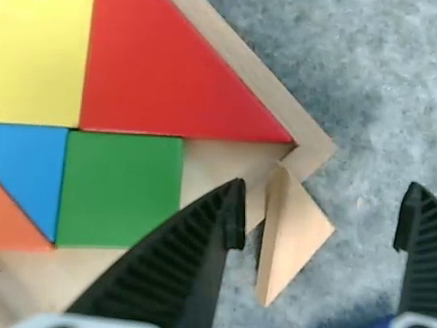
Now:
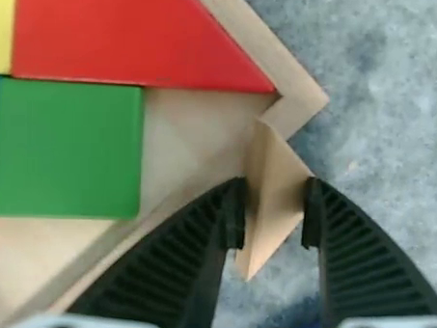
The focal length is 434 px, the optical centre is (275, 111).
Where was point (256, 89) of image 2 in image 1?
[276, 139]
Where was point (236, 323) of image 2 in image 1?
out of view
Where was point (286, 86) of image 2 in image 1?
[301, 136]
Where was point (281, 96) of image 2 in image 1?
[297, 145]
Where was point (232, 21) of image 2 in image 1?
[257, 84]
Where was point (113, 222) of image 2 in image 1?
hidden
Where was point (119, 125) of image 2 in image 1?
[165, 169]
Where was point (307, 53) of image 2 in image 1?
[317, 110]
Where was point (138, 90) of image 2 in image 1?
[180, 140]
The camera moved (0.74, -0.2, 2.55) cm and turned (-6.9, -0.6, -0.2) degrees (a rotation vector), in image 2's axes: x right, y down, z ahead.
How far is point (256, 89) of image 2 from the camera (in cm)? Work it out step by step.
Match in image 1: (276, 139)
Lens distortion: small
Corrected for the turn = (276, 139) rotated by (6.9, 0.6, 0.2) degrees = (281, 87)
Parallax in x = 281 - 256 = 25 px
Pixels from centre = 281 - 275 = 6 px
Depth = (focal length * move right - pixels from centre * move ahead) / parallax = (434 * 0.74 - 6 * 2.55) / 25 = (321.16 - 15.3) / 25 = 305.86 / 25 = 12.2 cm
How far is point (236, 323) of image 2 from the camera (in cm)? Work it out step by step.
Match in image 1: out of view, so can't triangulate
Depth by eye ≈ 12.7 cm
